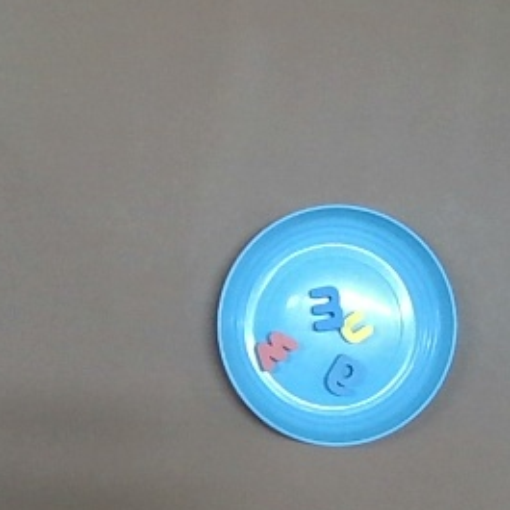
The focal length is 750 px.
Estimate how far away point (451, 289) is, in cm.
61.2
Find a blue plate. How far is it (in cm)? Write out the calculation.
Location: (337, 303)
Edge pixels: (336, 206), (336, 445)
Apparent size = 445 - 206 = 239 px
True size ~ 19.7 cm
Depth = focal length * true size / apparent size = 750 * 19.7 / 239 = 61.8 cm
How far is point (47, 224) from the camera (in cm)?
61.9
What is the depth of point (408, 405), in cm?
61.9
